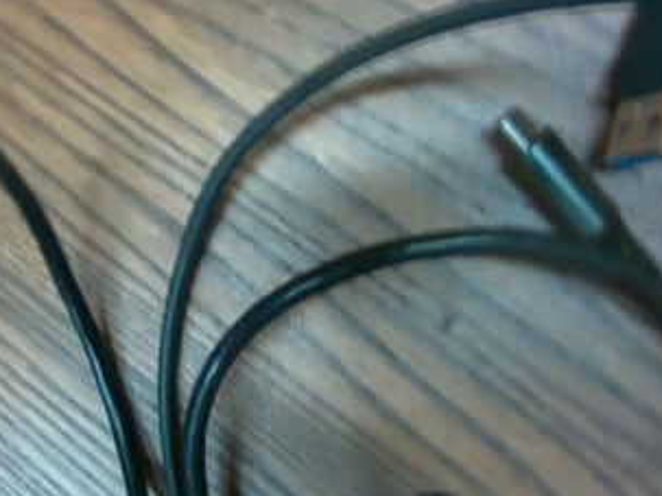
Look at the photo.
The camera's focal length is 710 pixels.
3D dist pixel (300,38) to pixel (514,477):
0.107 meters
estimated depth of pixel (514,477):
0.160 meters
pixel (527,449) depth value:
0.160 meters
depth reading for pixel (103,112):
0.165 meters
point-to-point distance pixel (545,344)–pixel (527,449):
0.023 meters
